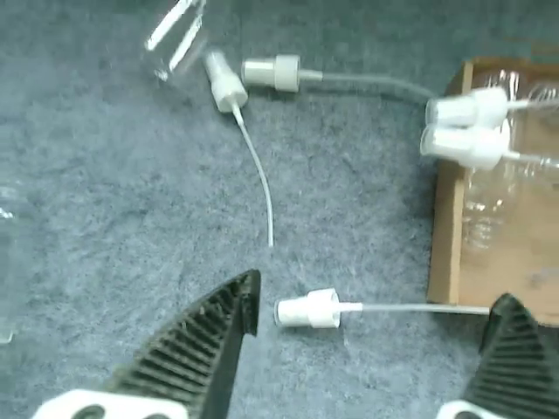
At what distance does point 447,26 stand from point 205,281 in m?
0.266

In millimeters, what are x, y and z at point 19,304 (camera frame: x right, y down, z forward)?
(-194, 68, 283)

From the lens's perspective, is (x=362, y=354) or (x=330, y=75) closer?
(x=362, y=354)

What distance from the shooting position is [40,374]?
0.275 meters

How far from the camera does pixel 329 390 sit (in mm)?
267

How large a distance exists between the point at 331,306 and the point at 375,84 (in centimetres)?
17.0

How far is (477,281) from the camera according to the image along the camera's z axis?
0.275 metres

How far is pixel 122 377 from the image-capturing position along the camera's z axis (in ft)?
0.274

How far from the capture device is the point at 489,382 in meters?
0.084

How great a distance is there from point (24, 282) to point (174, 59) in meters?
0.200

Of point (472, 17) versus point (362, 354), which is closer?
point (362, 354)

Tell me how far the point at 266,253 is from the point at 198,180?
7.5 centimetres

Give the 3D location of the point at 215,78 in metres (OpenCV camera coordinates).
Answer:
(-0.055, -0.097, 0.291)

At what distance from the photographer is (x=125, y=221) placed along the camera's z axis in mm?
291

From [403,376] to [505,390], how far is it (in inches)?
8.04

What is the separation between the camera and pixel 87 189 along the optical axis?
11.62 inches

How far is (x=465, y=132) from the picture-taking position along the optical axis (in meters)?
0.230

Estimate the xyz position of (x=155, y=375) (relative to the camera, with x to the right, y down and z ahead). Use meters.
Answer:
(-0.029, 0.036, 0.084)

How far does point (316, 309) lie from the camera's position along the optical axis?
0.833 feet

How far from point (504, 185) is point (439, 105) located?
0.299 ft
